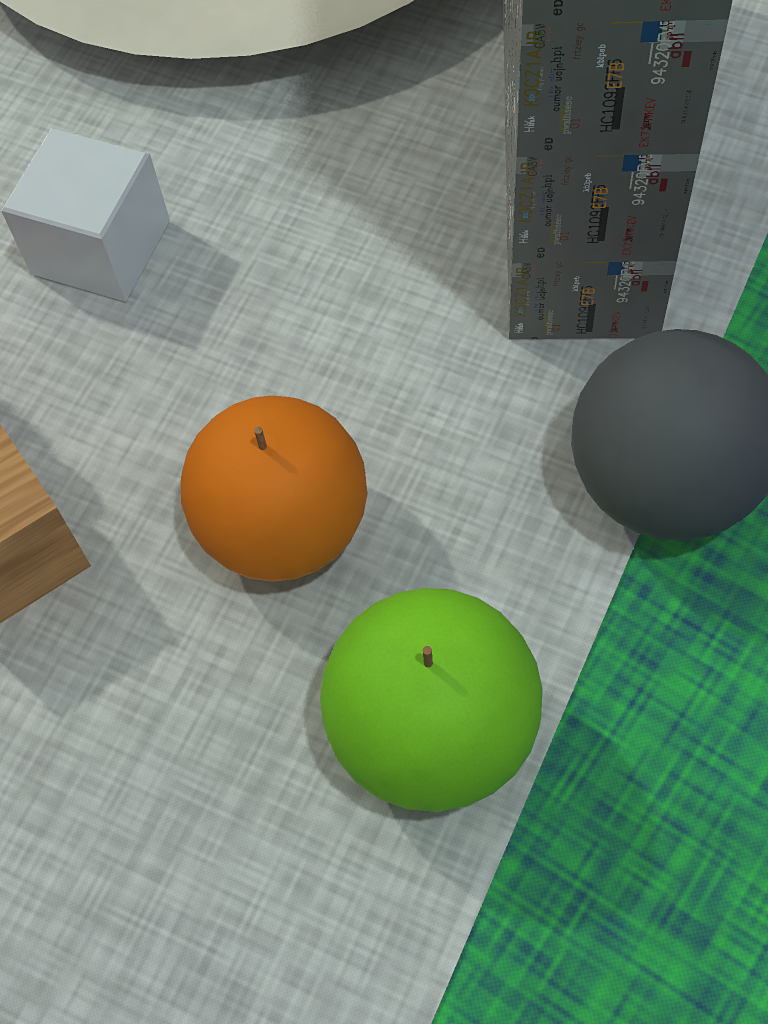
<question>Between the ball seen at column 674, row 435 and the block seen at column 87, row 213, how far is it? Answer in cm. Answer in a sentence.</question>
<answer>I'd say 22.0 cm.</answer>
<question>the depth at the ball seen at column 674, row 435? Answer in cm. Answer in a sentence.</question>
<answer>It's about 41.5 cm away.</answer>
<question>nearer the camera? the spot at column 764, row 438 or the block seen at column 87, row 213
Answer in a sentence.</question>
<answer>I'd say the spot at column 764, row 438.</answer>
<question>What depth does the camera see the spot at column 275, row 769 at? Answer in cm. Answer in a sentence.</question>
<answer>The depth is 44.1 cm.</answer>
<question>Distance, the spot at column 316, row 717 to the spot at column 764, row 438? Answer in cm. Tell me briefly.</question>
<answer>Looks like 16.3 cm.</answer>
